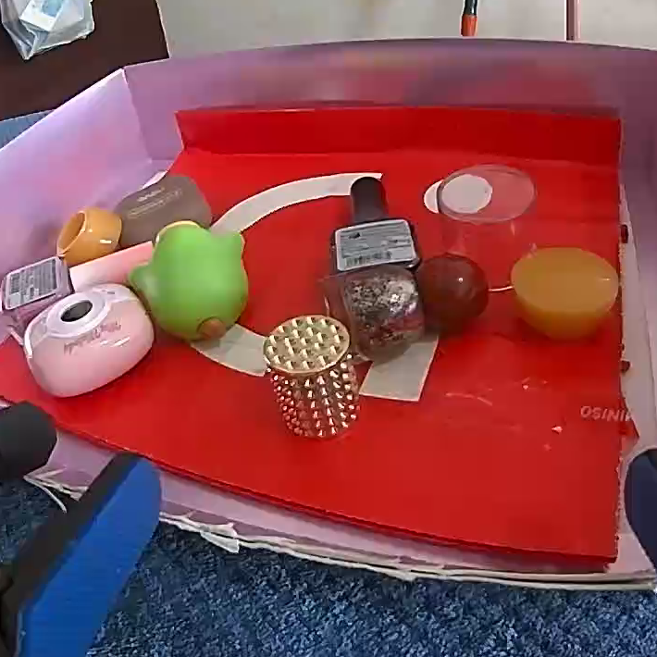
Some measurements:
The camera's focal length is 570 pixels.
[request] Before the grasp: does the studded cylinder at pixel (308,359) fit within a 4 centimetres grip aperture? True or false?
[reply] true
